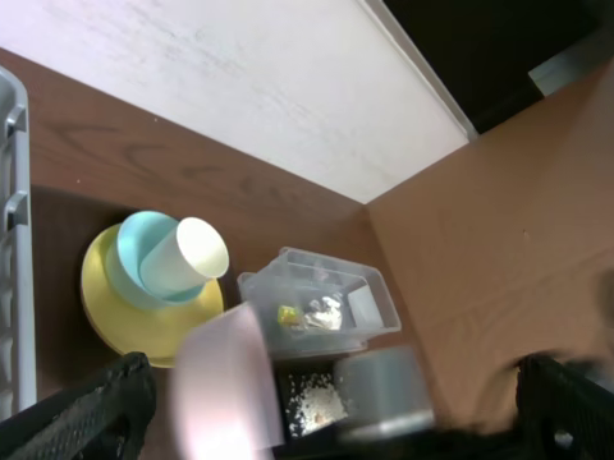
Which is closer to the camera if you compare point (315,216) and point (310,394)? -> point (310,394)
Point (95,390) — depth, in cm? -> about 7.8 centimeters
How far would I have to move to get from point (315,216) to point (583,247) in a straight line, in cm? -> about 62.4 centimeters
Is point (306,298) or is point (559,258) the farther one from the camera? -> point (559,258)
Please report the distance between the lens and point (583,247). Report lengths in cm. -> about 91.6 centimeters
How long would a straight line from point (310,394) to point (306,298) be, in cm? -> about 17.3 centimeters
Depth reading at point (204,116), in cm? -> about 73.1 centimeters
